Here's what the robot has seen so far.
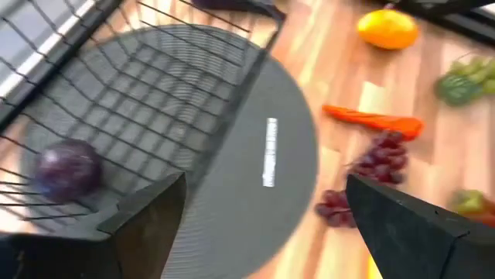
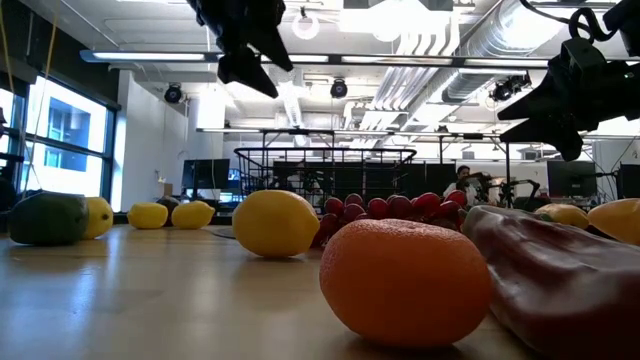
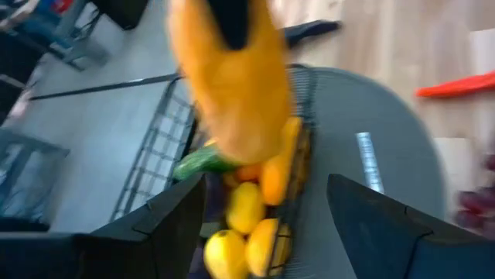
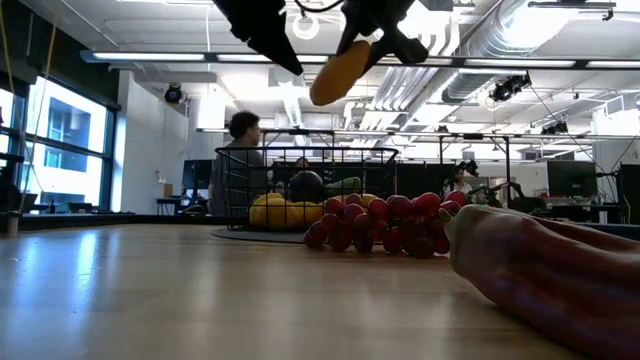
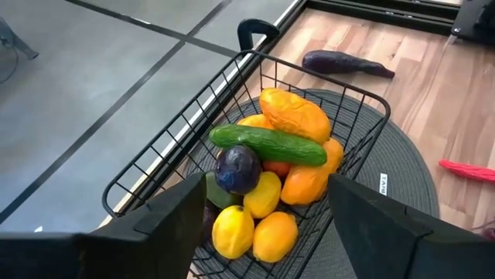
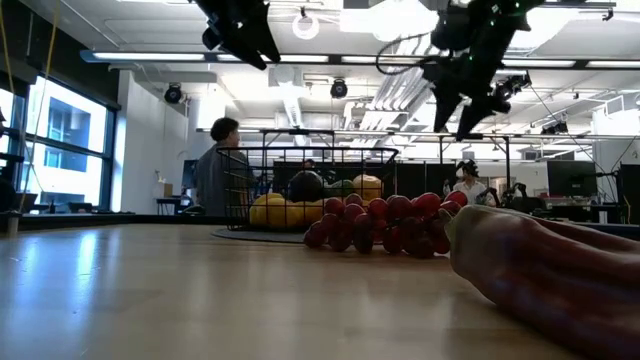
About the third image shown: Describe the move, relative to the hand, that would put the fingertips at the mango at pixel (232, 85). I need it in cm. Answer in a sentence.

I can touch the mango at pixel (232, 85) with my fingertips by moving 2.0 cm left, 3.5 cm up and 5.7 cm forward.

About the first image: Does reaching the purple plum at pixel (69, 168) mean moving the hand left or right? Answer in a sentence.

Relative to my fingers, the purple plum at pixel (69, 168) is on my left.

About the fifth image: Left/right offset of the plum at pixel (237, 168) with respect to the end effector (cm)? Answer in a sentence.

Measured sideways from the fingers, the position of the plum at pixel (237, 168) is 2.6 cm left.

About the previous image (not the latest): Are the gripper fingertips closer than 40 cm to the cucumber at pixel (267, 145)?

Yes

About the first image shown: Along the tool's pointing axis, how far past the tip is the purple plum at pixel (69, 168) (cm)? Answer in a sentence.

Looking down the gripper's axis, the fingertips are behind the purple plum at pixel (69, 168) by 12.8 cm.

